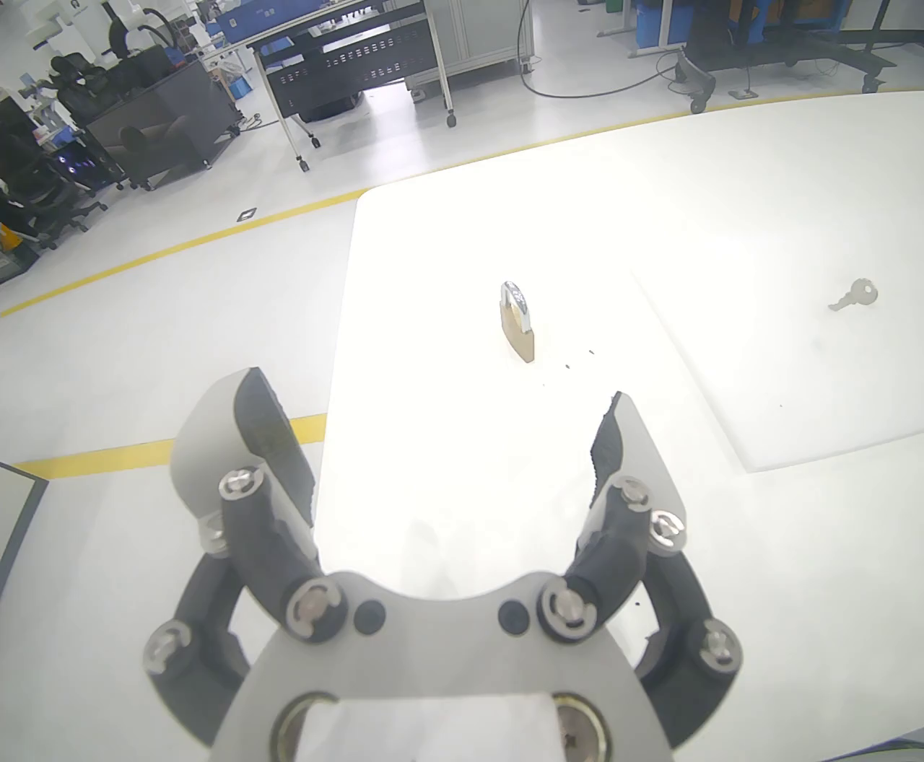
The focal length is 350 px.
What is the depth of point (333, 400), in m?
0.299
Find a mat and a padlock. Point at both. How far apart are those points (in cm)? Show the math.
Mat: at (793, 375), depth ≈ 22.7 cm
Padlock: at (518, 320), depth ≈ 25.9 cm
Difference in the image plane ≈ 19.3 cm
Depth difference = 25.9 - 22.7 = 3.2 cm
Distance = sqrt(difference in the image plane^2 + depth difference^2) = sqrt(19.3^2 + 3.2^2) = 19.6 cm
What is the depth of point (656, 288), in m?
0.292
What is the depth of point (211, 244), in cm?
208.5
